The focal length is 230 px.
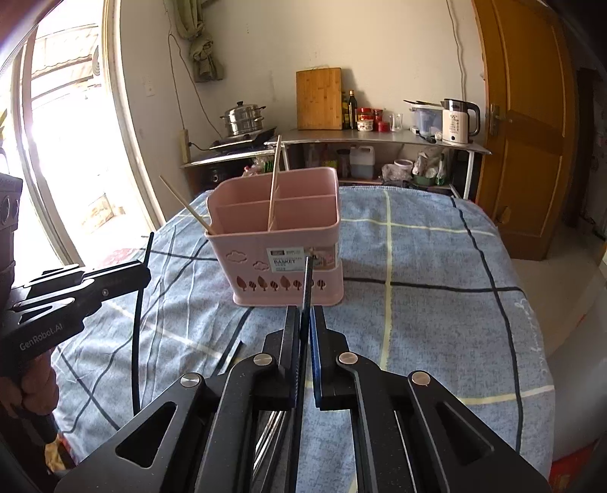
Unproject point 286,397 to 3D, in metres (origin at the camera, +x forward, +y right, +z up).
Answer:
(0.064, -0.005, -0.045)

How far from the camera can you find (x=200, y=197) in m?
0.646

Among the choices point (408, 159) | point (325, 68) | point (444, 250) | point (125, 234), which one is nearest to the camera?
point (444, 250)

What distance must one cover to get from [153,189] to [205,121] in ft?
2.142

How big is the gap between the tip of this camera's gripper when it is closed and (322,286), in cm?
13.8

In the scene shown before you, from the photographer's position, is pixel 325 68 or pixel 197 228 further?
pixel 325 68

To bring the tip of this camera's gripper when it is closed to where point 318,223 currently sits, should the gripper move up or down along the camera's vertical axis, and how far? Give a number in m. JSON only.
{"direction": "up", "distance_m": 0.071}

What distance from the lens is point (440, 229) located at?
37.0 centimetres

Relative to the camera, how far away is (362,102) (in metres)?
1.220

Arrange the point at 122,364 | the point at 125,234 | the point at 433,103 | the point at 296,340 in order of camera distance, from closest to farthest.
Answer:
1. the point at 296,340
2. the point at 122,364
3. the point at 433,103
4. the point at 125,234

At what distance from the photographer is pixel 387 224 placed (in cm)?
40.1

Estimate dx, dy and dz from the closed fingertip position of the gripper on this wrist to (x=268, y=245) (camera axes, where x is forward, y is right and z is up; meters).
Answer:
(0.103, -0.035, 0.046)

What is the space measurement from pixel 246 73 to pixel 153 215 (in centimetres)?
118.3

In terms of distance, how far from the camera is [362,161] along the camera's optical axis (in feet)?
4.426

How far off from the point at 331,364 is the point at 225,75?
191.6cm

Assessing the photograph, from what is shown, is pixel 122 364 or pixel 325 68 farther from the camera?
pixel 325 68

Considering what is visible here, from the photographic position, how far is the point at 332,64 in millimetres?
1113

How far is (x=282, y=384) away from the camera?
69mm

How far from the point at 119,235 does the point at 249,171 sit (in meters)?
2.186

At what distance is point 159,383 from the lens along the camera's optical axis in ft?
0.661

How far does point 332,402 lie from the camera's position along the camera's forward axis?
0.213 feet

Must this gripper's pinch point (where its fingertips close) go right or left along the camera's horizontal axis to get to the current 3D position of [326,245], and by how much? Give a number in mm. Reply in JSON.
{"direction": "right", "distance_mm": 23}

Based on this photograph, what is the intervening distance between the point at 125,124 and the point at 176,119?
36.1cm

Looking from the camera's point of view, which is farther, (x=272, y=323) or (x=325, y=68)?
(x=325, y=68)

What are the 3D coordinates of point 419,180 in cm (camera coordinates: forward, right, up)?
(124.8, 71.2, 45.4)

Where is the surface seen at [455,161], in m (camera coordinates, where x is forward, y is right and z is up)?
(1.162, 0.968, 0.590)

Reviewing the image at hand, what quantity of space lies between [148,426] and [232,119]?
149.6 cm
